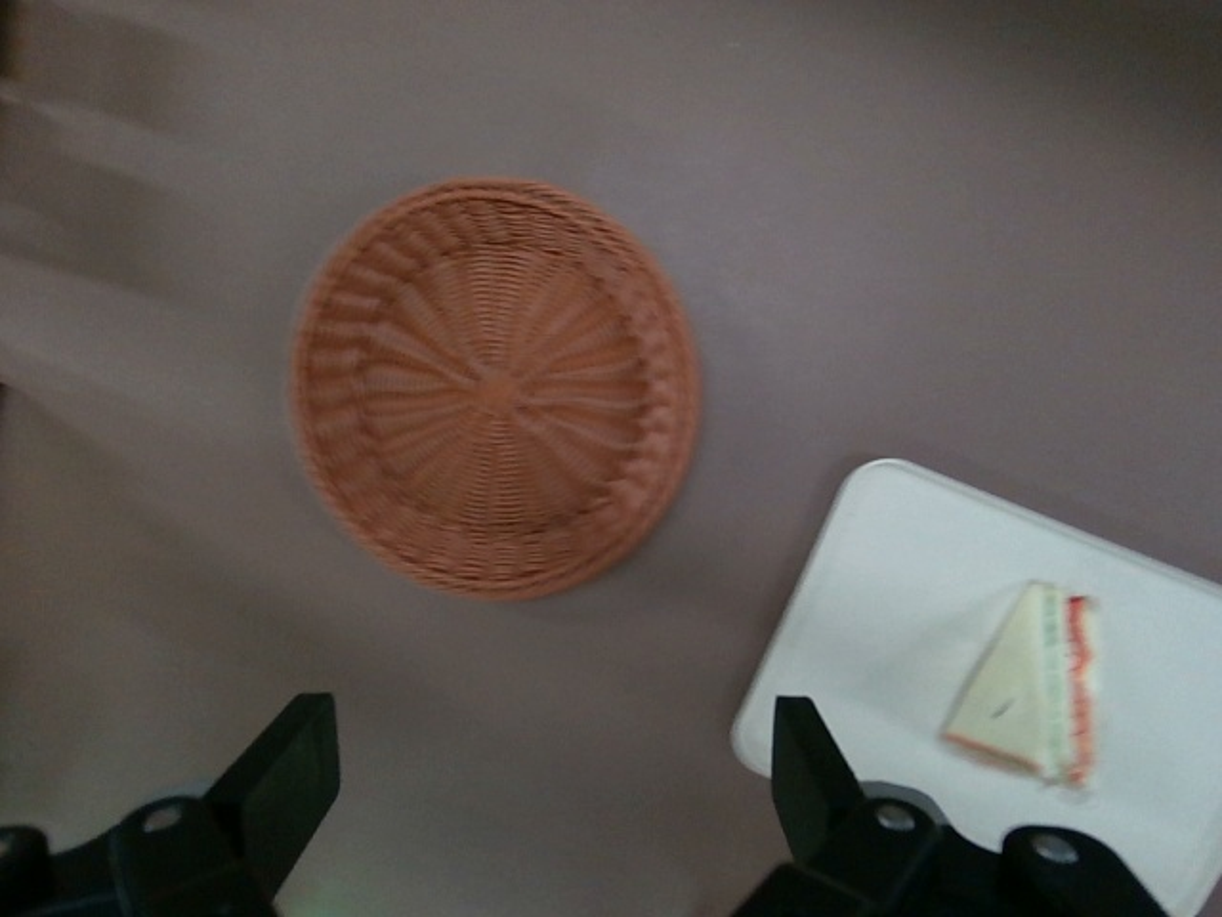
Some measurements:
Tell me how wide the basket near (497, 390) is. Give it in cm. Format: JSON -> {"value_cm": 29.3}
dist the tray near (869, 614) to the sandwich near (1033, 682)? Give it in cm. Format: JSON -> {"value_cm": 13.3}
